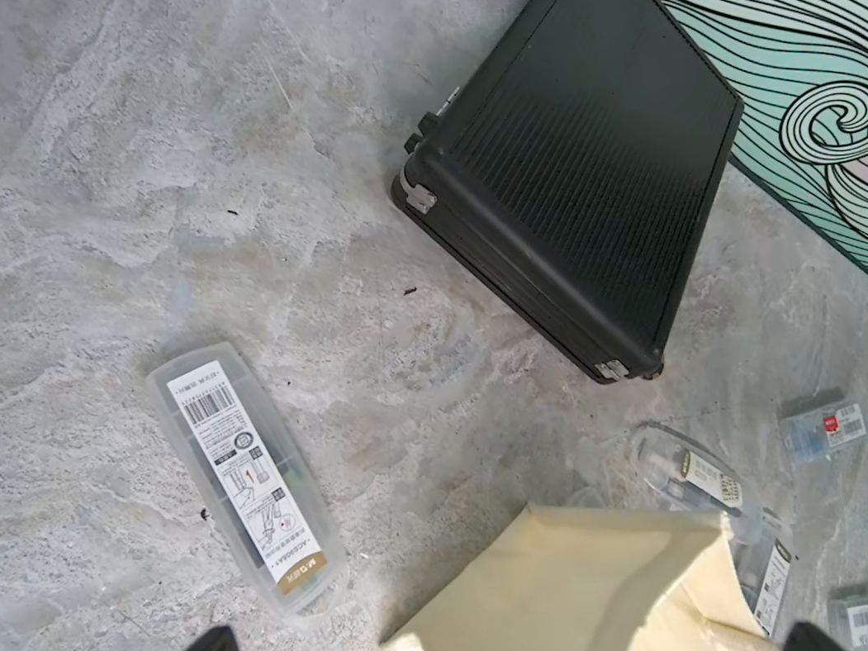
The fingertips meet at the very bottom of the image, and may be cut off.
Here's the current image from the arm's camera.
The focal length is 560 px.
The axial distance from the jaws to the barcode label seen at column 215, row 401 is 16.8 cm.
Compared with the fingertips, the barcode label seen at column 215, row 401 sits off to the side by 14.6 cm to the left.
